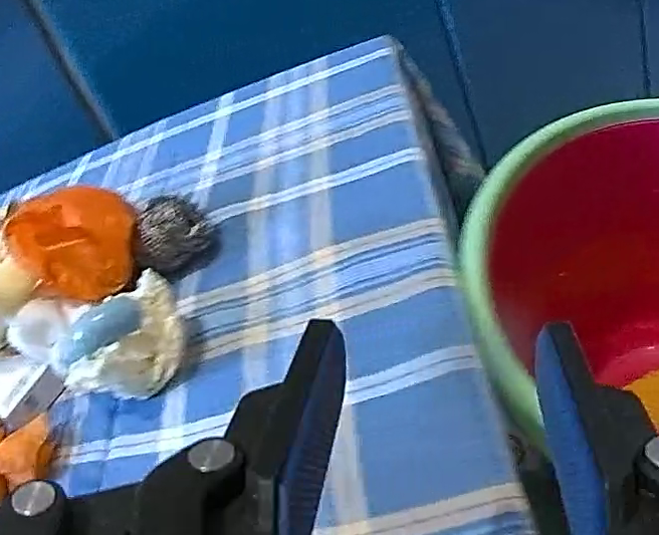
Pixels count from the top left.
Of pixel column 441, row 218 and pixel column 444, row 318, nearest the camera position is pixel column 444, row 318.
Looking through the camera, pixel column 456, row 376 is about 9.8 inches away.
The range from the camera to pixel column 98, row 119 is 27.8 inches.
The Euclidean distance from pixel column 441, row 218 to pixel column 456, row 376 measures 4.0 inches.
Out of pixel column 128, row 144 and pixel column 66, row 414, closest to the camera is pixel column 66, row 414.
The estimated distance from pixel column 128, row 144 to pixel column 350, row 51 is 8.7 inches.
